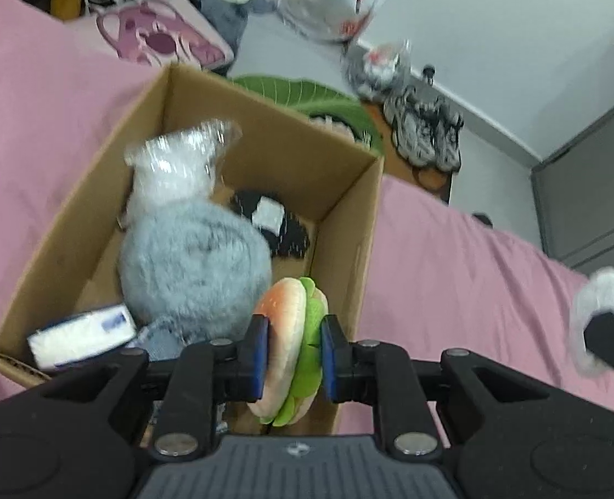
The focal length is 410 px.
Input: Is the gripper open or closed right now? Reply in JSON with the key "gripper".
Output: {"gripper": "open"}
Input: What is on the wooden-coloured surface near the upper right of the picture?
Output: It looks like a pair of grey shoes.
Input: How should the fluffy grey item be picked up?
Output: Grip it gently around its middle, since it looks soft and will squash under pressure.
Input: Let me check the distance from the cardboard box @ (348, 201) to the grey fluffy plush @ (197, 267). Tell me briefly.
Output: They're about 11.7 centimeters apart.
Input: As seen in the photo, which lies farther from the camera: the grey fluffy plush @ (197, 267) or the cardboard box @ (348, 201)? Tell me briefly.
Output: It would be the cardboard box.
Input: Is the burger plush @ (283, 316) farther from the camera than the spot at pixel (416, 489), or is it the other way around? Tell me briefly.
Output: The burger plush @ (283, 316) is further.
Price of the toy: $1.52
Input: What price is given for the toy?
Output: $1.52
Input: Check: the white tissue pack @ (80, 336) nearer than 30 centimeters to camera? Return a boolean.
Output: true
